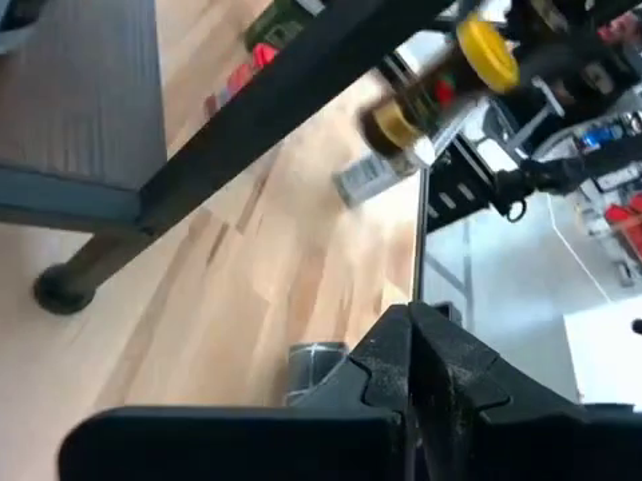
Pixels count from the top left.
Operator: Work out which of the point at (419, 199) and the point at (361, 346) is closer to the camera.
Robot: the point at (361, 346)
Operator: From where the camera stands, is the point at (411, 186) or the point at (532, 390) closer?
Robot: the point at (532, 390)
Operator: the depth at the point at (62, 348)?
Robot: 259 mm
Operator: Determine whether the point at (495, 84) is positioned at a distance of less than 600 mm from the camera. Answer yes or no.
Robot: yes
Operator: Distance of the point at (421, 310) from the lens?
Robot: 95 mm
